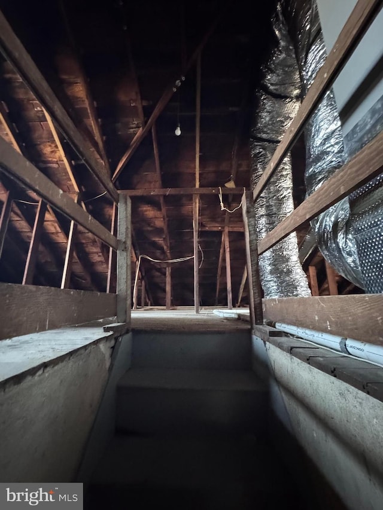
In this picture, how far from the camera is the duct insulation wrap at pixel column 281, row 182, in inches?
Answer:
approximately 67.4 in
